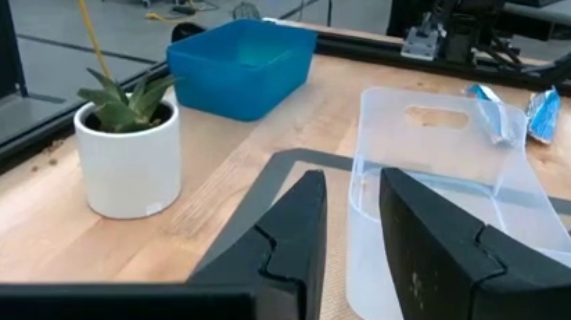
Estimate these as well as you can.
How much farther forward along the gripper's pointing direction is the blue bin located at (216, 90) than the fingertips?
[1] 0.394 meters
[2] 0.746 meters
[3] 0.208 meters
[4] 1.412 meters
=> [1]
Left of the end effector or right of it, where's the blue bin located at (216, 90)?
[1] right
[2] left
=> [2]
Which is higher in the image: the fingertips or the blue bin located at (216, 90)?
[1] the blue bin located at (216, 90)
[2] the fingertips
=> [1]
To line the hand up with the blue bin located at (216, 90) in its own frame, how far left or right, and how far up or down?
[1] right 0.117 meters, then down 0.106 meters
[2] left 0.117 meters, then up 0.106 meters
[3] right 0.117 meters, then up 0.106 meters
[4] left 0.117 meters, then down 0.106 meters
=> [4]
